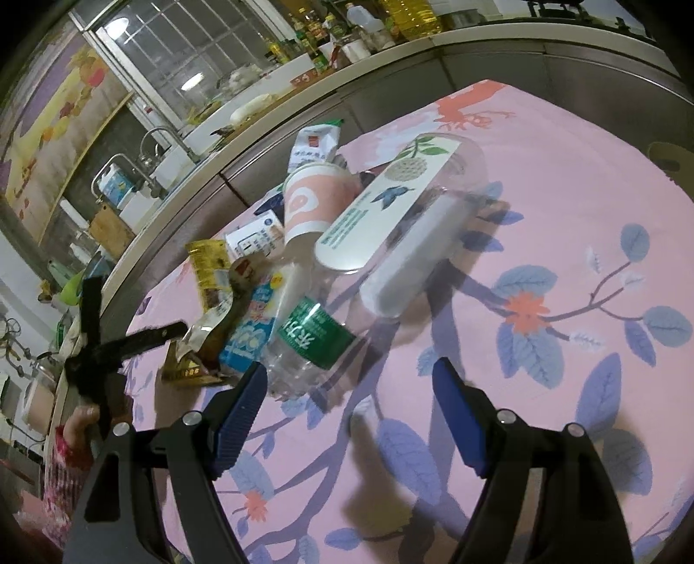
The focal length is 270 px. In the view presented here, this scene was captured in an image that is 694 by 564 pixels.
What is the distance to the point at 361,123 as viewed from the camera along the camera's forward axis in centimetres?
62.9

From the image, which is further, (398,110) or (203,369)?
(398,110)

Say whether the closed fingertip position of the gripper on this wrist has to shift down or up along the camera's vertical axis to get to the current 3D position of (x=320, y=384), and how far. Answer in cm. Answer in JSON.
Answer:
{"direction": "down", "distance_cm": 2.5}

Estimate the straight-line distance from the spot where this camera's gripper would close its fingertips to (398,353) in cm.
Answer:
4.3

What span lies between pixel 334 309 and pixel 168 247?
682mm

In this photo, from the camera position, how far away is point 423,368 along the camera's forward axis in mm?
147

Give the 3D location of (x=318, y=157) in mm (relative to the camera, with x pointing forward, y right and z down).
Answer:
(231, -30, -134)

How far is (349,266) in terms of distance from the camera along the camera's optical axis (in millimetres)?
134

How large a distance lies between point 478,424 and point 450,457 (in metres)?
0.06

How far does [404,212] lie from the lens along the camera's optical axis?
135mm

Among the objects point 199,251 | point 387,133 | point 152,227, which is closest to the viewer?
point 199,251

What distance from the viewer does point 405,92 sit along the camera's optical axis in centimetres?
60.0

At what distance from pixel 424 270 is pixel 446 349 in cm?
5.8

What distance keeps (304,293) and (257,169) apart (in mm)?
565

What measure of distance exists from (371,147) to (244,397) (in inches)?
14.87

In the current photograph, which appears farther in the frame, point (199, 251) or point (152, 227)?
point (152, 227)

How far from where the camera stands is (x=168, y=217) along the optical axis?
1.897 ft

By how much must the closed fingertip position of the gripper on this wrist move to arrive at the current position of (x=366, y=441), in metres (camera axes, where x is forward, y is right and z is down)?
(0.012, 0.009, 0.049)

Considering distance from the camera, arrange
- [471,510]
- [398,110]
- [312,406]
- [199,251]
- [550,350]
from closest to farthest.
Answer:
1. [471,510]
2. [550,350]
3. [312,406]
4. [199,251]
5. [398,110]

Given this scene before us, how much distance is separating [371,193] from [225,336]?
0.16m

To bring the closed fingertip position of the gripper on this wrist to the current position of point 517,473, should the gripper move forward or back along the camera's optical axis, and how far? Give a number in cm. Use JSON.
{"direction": "back", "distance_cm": 8.2}

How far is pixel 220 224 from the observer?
25.89 inches

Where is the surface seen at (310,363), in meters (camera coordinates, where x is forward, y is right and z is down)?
(0.152, -0.023, 0.039)

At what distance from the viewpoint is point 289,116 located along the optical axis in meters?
0.55

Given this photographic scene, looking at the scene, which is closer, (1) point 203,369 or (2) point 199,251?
(1) point 203,369

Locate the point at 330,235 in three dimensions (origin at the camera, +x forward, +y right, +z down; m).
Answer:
(0.152, -0.011, -0.036)

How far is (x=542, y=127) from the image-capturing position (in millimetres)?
192
